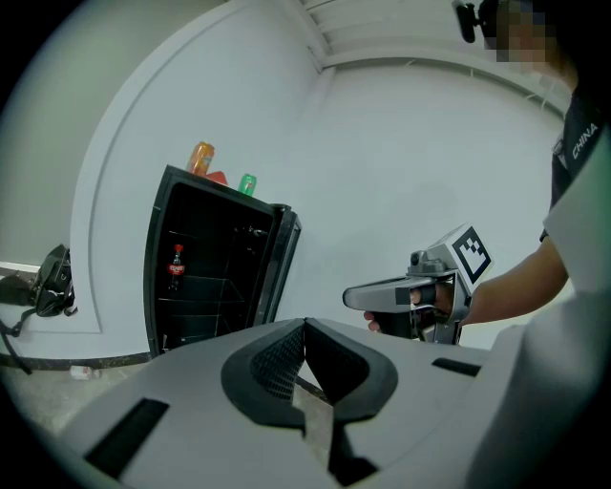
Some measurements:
Calculate the distance from pixel (239, 133) to the cola bottle near (176, 265). In inches, please. 28.1
the depth at pixel (285, 221), in inches? 19.6
From the camera, how far is the cola bottle near (176, 265), in inches? 15.3
Pixel (242, 345) or pixel (239, 133): which one is nearer the camera? pixel (242, 345)
